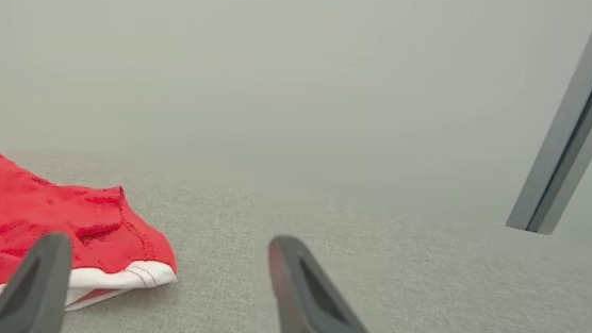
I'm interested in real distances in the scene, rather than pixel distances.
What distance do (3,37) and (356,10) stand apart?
21.13 inches

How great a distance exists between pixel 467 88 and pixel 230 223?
0.473m

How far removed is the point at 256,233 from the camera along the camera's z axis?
39.7cm

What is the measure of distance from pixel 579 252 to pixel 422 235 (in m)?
0.139

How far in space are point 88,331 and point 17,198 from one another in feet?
0.405

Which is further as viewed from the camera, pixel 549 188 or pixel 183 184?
pixel 549 188

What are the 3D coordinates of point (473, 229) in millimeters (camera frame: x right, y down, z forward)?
(151, 56, 489)

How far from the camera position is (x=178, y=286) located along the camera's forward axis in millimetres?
312

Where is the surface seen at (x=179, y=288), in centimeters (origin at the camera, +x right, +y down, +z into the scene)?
(-7.0, 7.5, 31.0)

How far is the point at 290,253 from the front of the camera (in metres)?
0.097

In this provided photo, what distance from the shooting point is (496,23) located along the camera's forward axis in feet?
2.405

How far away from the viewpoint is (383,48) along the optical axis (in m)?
0.751

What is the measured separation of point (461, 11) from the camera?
729mm

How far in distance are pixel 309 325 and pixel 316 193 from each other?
0.428 m

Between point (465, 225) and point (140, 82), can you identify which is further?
point (140, 82)

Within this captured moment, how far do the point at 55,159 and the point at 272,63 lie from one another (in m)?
0.371

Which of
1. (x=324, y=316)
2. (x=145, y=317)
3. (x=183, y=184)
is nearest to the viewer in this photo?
(x=324, y=316)

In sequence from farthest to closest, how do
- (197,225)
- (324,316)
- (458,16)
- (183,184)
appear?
(458,16)
(183,184)
(197,225)
(324,316)

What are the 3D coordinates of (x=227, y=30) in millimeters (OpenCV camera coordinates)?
(-98, -193, 753)

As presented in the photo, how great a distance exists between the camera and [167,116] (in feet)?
2.637

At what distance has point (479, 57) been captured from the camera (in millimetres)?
749

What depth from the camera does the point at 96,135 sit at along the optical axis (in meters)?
0.822

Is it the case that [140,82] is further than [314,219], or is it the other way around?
[140,82]
